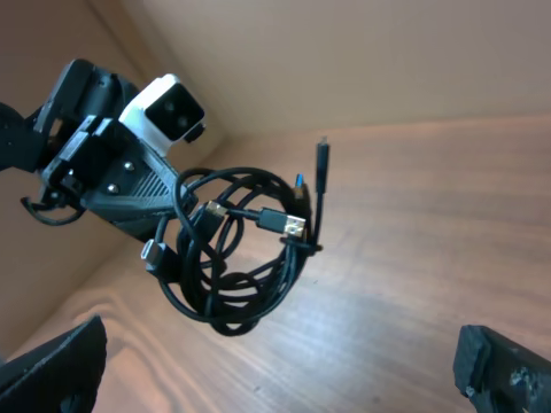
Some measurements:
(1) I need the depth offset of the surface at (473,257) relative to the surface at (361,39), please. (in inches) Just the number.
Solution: -8.6
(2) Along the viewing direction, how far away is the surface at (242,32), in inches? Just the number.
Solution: 32.2
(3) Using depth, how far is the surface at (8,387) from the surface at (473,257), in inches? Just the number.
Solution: 18.8
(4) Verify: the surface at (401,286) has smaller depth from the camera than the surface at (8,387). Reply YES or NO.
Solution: NO
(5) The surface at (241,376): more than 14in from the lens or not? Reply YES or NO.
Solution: YES
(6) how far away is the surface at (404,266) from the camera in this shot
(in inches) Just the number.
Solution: 19.1
